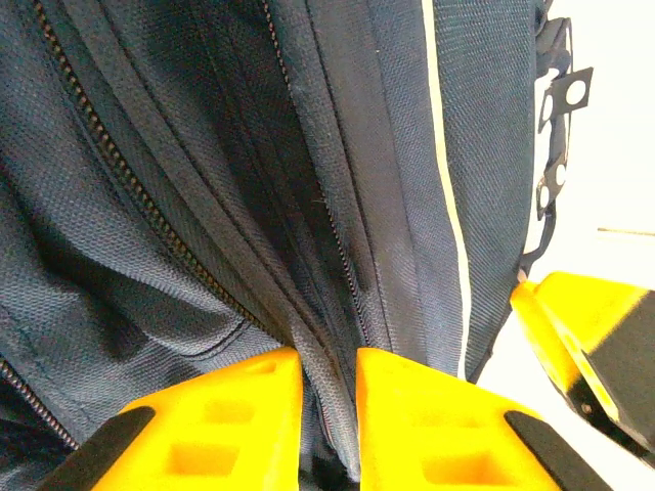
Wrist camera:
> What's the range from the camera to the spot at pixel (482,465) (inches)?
2.3 inches
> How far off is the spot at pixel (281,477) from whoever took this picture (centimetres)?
6.4 centimetres
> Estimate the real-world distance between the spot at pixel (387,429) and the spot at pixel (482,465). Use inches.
0.6 inches
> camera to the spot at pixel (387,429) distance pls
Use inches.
2.3 inches
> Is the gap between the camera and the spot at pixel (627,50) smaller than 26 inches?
yes
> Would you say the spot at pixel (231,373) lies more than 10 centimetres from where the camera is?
no
